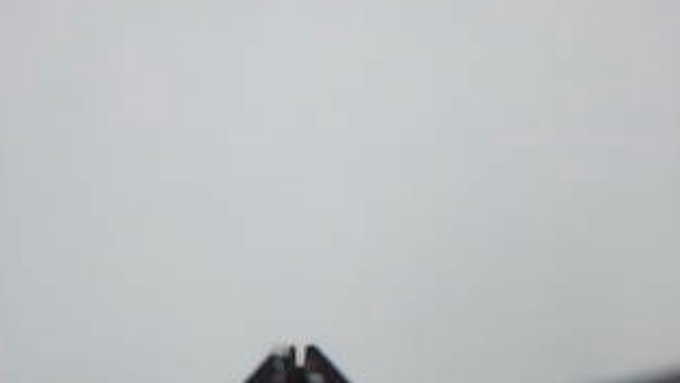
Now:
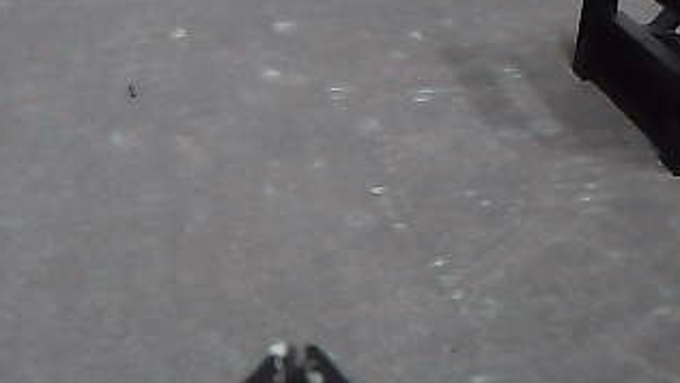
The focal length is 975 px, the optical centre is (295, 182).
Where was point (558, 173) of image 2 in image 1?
out of view
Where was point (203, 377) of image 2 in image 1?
out of view
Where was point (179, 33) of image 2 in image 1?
out of view
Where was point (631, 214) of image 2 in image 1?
out of view
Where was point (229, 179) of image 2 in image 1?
out of view
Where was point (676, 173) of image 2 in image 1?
out of view
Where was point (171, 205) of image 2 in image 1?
out of view
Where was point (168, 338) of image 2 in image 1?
out of view
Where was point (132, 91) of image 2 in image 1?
out of view
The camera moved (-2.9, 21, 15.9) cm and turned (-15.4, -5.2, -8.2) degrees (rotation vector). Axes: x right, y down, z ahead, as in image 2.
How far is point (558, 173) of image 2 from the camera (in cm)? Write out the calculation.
In image 1: out of view, so can't triangulate
Depth by eye ≈ 43.8 cm
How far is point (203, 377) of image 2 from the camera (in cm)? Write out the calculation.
In image 1: out of view, so can't triangulate
Depth by eye ≈ 32.3 cm
